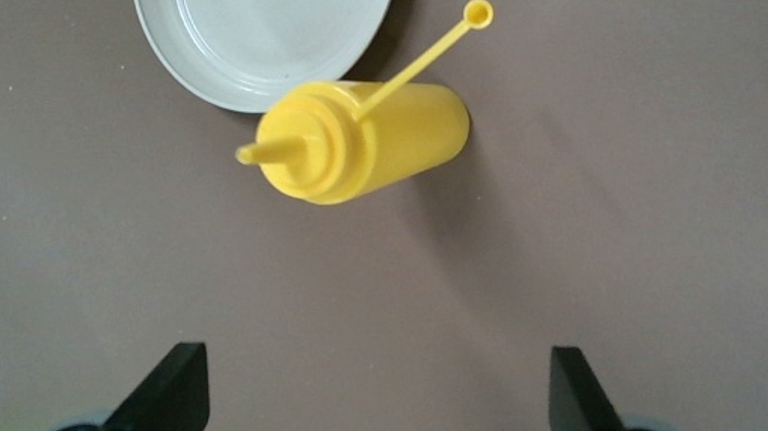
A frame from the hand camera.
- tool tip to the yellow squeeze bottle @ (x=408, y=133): 0.112 meters
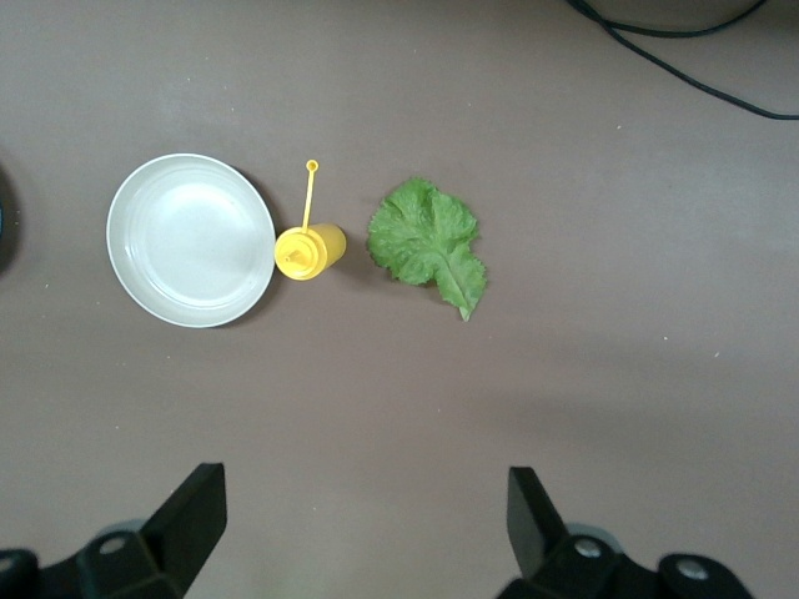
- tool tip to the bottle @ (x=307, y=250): 0.282 meters
